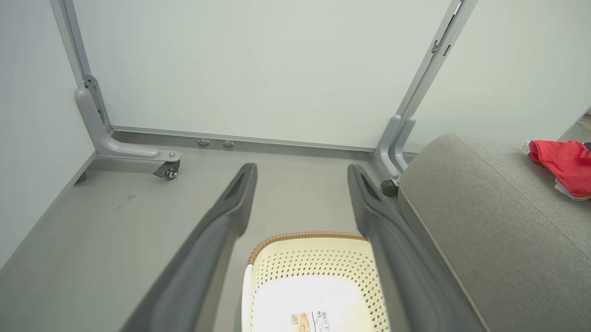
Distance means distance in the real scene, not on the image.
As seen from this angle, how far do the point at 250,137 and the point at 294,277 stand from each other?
17.82 inches

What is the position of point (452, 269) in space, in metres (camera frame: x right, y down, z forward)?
(0.332, 0.234, 0.469)

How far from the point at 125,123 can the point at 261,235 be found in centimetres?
51.6

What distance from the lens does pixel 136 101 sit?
2.015 ft

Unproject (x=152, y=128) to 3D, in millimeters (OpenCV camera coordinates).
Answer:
(-434, -96, 674)

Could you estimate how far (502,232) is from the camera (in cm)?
39.2

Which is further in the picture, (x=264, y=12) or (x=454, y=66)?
(x=454, y=66)

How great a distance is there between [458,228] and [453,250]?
0.164 feet

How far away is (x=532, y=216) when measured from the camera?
368mm

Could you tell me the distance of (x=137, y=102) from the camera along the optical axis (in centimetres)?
61.6

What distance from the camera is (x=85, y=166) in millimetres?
515

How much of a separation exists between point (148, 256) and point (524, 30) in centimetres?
120.7

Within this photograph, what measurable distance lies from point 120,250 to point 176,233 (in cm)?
11.2

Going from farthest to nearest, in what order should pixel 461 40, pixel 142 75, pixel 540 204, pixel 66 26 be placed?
pixel 461 40 → pixel 142 75 → pixel 66 26 → pixel 540 204

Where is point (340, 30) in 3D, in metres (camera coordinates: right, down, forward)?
(0.118, -0.344, 0.591)

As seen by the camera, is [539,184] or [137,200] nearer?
[539,184]

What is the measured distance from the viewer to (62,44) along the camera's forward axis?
15.96 inches

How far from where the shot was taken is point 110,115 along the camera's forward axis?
0.626 metres

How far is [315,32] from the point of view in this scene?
0.585 m

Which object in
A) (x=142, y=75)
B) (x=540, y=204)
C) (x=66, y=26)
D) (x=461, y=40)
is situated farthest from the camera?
(x=461, y=40)

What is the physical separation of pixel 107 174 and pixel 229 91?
1.337 feet

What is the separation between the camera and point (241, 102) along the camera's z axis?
0.671 metres
